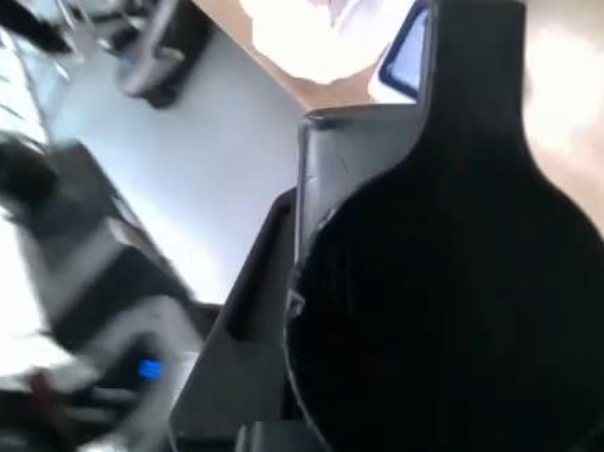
As far as I can tell, the point at (70, 308) is 54.4cm from the camera.
As far as I can tell, the point at (150, 298) is 53.6cm from the camera.
As far as I can tell, the point at (85, 437) is 46.2cm from the camera.
As far as I can tell, the point at (150, 406) is 47.8cm from the camera.
As far as I can tell, the point at (138, 38) is 183.3cm from the camera.
As far as I can tell, the point at (111, 155) is 229.2cm from the camera.
The point at (277, 126) sits 161.7cm from the camera.
The vector from the point at (70, 308) to the point at (277, 126) has a length of 117.7cm.
